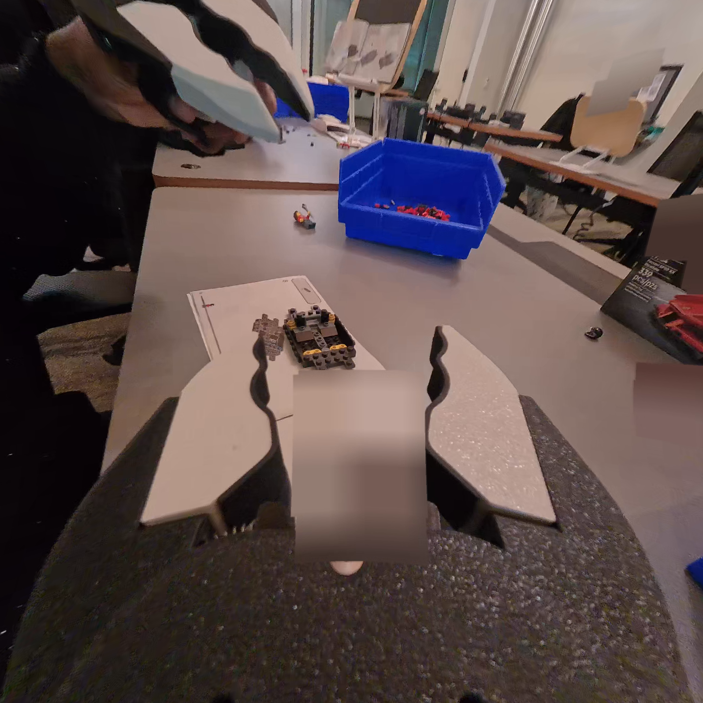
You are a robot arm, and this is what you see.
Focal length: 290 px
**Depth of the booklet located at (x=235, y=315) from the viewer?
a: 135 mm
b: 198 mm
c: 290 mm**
c

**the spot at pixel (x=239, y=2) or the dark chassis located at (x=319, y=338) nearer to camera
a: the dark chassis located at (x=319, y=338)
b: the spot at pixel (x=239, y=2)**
b

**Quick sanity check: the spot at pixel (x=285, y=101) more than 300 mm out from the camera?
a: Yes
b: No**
b

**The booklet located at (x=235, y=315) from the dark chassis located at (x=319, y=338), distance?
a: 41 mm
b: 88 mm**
b

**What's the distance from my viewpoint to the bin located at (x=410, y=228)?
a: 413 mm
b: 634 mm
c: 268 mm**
a

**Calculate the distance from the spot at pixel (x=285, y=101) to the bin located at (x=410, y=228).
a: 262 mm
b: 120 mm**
a

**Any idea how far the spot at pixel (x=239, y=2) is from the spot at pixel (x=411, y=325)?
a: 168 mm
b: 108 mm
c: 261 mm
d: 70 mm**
c

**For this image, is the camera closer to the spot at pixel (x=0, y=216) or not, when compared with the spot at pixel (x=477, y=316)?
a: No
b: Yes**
b

